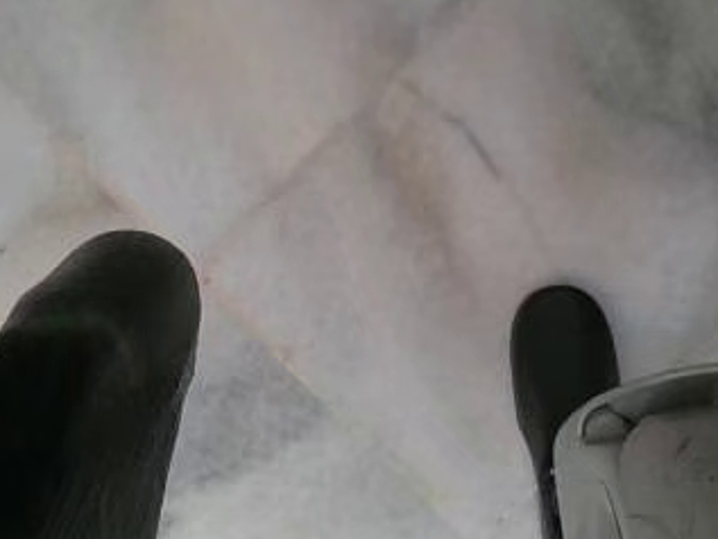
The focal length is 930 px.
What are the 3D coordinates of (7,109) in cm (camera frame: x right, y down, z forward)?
(-23.9, -11.0, 64.2)

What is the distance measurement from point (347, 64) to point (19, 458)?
0.561 metres

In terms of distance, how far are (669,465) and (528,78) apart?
0.387m

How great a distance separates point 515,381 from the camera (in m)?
0.586

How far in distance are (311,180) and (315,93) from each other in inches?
2.26

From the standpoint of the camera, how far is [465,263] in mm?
601

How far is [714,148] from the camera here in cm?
57.7

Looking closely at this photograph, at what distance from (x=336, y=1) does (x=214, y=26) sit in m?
0.084

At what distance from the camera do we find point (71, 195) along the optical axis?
0.638m

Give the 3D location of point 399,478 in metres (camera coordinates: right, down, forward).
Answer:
(0.028, 0.138, 0.611)

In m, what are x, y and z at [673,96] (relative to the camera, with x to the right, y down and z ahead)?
(0.205, -0.113, 0.580)

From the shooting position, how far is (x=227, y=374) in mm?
627

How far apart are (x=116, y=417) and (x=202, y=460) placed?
1.883 ft

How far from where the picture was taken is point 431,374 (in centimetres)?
60.6

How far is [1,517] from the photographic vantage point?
0.063 m

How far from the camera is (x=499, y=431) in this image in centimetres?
60.0

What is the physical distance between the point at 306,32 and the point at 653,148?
241 millimetres

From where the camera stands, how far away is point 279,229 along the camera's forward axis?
2.029 ft
